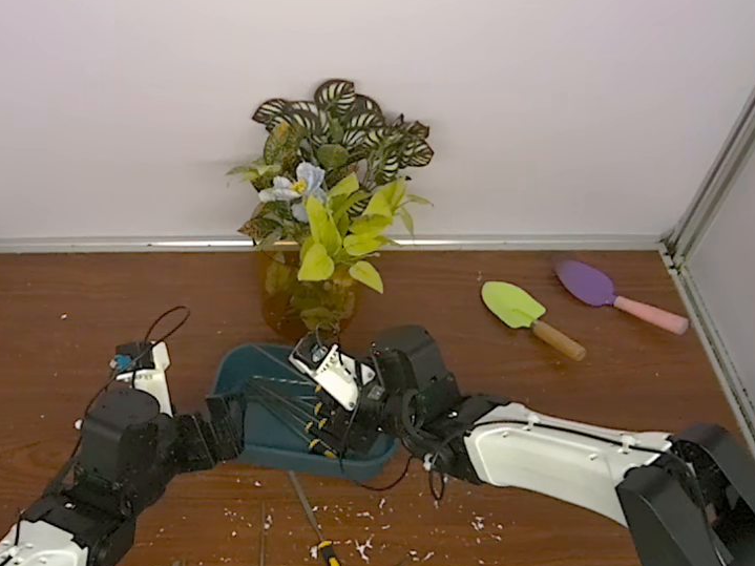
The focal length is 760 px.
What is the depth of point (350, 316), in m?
1.138
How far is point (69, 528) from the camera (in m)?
0.627
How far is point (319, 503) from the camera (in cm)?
95.3
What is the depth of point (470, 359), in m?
1.098
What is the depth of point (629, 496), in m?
0.504
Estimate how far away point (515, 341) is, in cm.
112.1
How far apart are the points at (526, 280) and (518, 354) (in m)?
0.141
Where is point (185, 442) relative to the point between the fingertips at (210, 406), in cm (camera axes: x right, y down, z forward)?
-1.7, 2.5, -9.8
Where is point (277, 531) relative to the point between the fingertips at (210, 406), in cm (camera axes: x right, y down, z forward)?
7.7, 16.0, 5.8
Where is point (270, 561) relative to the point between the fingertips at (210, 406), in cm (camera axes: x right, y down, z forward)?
6.9, 18.5, 2.4
